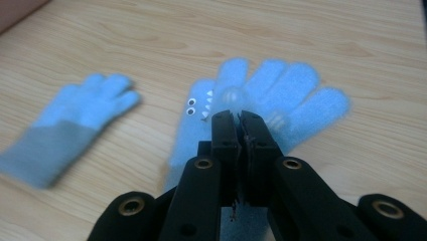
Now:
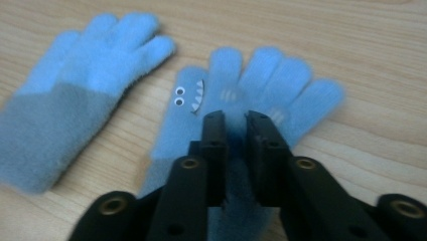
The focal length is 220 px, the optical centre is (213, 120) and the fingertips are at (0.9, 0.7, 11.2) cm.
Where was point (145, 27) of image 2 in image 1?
[121, 85]
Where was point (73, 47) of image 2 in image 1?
[71, 96]
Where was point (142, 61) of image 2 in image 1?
[116, 107]
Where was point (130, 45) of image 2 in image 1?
[109, 97]
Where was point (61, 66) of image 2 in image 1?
[63, 109]
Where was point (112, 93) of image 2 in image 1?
[94, 128]
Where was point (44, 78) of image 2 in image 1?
[50, 116]
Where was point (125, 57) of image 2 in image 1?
[105, 104]
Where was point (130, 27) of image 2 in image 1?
[111, 84]
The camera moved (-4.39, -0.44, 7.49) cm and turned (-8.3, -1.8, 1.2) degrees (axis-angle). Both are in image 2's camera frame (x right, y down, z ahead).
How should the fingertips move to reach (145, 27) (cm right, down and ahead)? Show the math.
Match in image 1: (121, 85)
Lens distortion: small
Without the rotation = (121, 85) rotated by (8.3, 1.8, -1.2) degrees = (125, 54)
Shift in y = 54 - 27 = 27 px
Pixels from centre = 54 - 120 = -66 px
Depth = (focal length × move down - pixels from centre × move ahead) / shift = (220 × (-0.44) - (-66) × 7.49) / 27 = (-96.8 - (-494.34)) / 27 = 397.54 / 27 = 14.7 cm
Right of the camera = (x - centre x) × depth / focal length = (145 - 213) × 14.7 / 220 = -4.5 cm
Down from the camera = (y - centre y) × depth / focal length = (27 - 120) × 14.7 / 220 = -6.2 cm
From the fingertips = (right, down, depth) - fingertips = (-4.5, -6.2, 14.7) - (0.9, 0.7, 11.2) = (-5.4, -6.9, 3.5) cm
Between the fingers? no
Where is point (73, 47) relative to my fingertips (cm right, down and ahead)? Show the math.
Match in image 1: (71, 96)
Lens distortion: small
Without the rotation = (71, 96) rotated by (8.3, 1.8, -1.2) degrees = (76, 67)
Shift in y = 67 - 47 = 20 px
Pixels from centre = 67 - 120 = -53 px
Depth = (focal length × move down - pixels from centre × move ahead) / shift = (220 × (-0.44) - (-53) × 7.49) / 20 = (-96.8 - (-396.97)) / 20 = 300.17 / 20 = 15.0 cm
Right of the camera ≈ -9.7 cm
Down from the camera ≈ -5.0 cm
From the fingertips = (right, down, depth) - fingertips = (-9.7, -5.0, 15.0) - (0.9, 0.7, 11.2) = (-10.6, -5.7, 3.8) cm
Between the fingers? no
